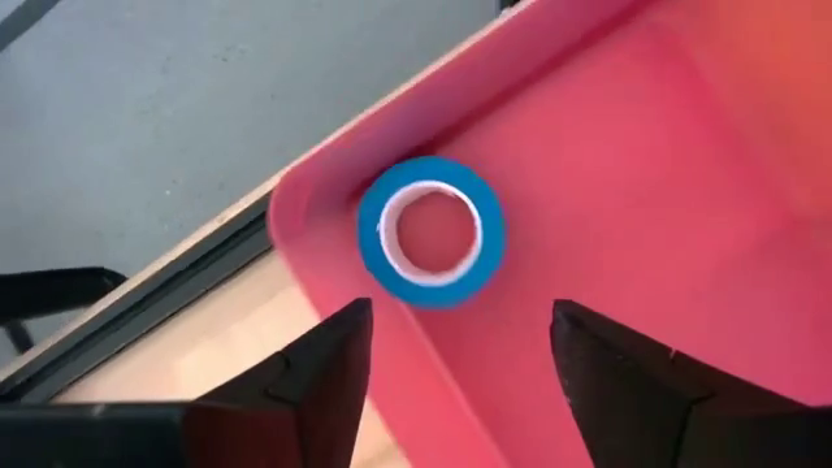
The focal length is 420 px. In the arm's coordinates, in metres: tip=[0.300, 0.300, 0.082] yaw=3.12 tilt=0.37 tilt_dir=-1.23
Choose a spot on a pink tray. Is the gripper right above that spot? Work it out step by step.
Pink tray: pixel (650, 234)
Going straight down, the gripper lands at: (465, 285)
Offset right in the picture ≈ 0.076 m
Offset up in the picture ≈ 0.020 m
Picture right, in the arm's axes = (cos(yaw), sin(yaw)) = (cos(3.12), sin(3.12)) = (-1.000, 0.022)
Picture up, in the arm's axes = (-sin(yaw), cos(yaw)) = (-0.022, -1.000)
Move = offset right × picture right + offset up × picture up = 0.076 × (-1.000, 0.022) + 0.020 × (-0.022, -1.000) = (-0.076, -0.018) m
New position = tip + move = (0.300, 0.300) + (-0.076, -0.018) = (0.224, 0.282) m
Distance to move = √((-0.076)² + (-0.018)²) = 0.078 m
Lined up (within 0.02 m)? 0.078 ≥ 0.02, so no
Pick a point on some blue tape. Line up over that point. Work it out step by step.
Blue tape: pixel (430, 233)
Going straight down, the gripper lands at: (465, 285)
Offset right in the picture ≈ -0.015 m
Offset up in the picture ≈ 0.021 m
Picture right, in the arm's axes = (cos(yaw), sin(yaw)) = (cos(3.12), sin(3.12)) = (-1.000, 0.022)
Picture up, in the arm's axes = (-sin(yaw), cos(yaw)) = (-0.022, -1.000)
Move = offset right × picture right + offset up × picture up = -0.015 × (-1.000, 0.022) + 0.021 × (-0.022, -1.000) = (0.015, -0.021) m
New position = tip + move = (0.300, 0.300) + (0.015, -0.021) = (0.315, 0.279) m
Distance to move = √(0.015² + (-0.021)²) = 0.026 m
Lined up already (within 0.02 m)? 0.026 ≥ 0.02, so no
